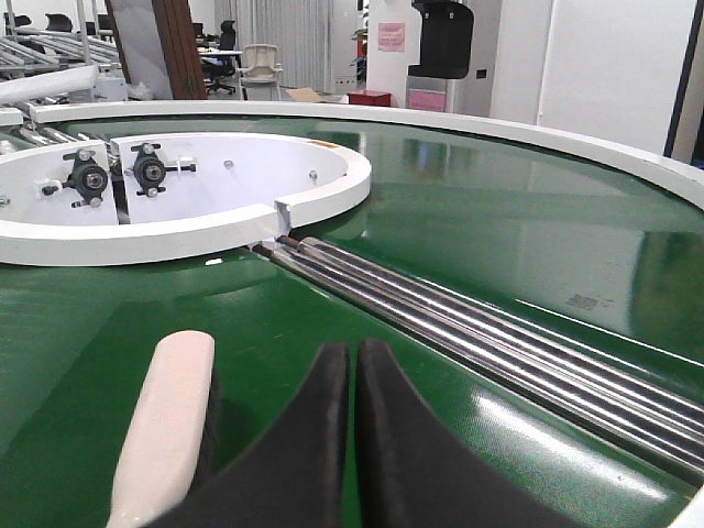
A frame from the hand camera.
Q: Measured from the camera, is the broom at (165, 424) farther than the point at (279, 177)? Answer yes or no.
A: No
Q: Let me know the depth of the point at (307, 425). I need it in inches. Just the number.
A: 3.3
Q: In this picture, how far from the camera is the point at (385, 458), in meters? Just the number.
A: 0.074
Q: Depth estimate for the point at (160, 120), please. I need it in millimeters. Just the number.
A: 1521
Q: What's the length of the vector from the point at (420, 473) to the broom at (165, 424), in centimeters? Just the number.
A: 23.7
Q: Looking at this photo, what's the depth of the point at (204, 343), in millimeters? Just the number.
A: 349
